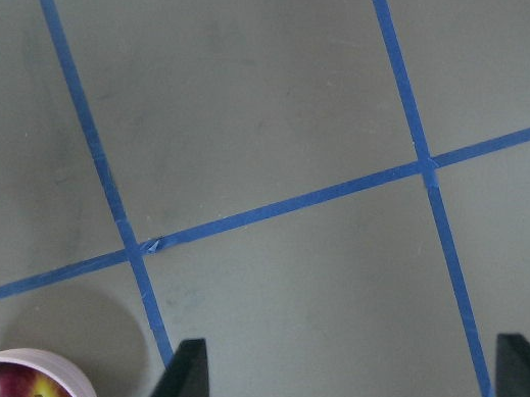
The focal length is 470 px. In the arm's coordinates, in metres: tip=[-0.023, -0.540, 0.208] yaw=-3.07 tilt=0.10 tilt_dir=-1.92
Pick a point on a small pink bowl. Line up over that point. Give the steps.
Small pink bowl: pixel (44, 361)
Spot straight below the gripper: (321, 247)
Error right in the picture ≈ -0.201 m
Error up in the picture ≈ -0.073 m
Picture right, in the arm's axes = (cos(yaw), sin(yaw)) = (cos(-3.07), sin(-3.07)) = (-0.997, -0.072)
Picture up, in the arm's axes = (-sin(yaw), cos(yaw)) = (0.072, -0.997)
Move = error right * picture right + error up * picture up = -0.201 * (-0.997, -0.072) + (-0.073) * (0.072, -0.997) = (0.195, 0.087) m
Target = tip + move = (-0.023, -0.540) + (0.195, 0.087) = (0.172, -0.453) m
Length of the move = sqrt(0.195^2 + 0.087^2) = 0.214 m
Lined up already (within 0.02 m)? 0.214 >= 0.02, so no
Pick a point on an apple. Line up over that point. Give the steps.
Apple: pixel (19, 394)
Spot straight below the gripper: (321, 247)
Error right in the picture ≈ -0.216 m
Error up in the picture ≈ -0.094 m
Picture right, in the arm's axes = (cos(yaw), sin(yaw)) = (cos(-3.07), sin(-3.07)) = (-0.997, -0.072)
Picture up, in the arm's axes = (-sin(yaw), cos(yaw)) = (0.072, -0.997)
Move = error right * picture right + error up * picture up = -0.216 * (-0.997, -0.072) + (-0.094) * (0.072, -0.997) = (0.209, 0.109) m
Target = tip + move = (-0.023, -0.540) + (0.209, 0.109) = (0.186, -0.431) m
Length of the move = sqrt(0.209^2 + 0.109^2) = 0.236 m
Lined up already (within 0.02 m)? 0.236 >= 0.02, so no
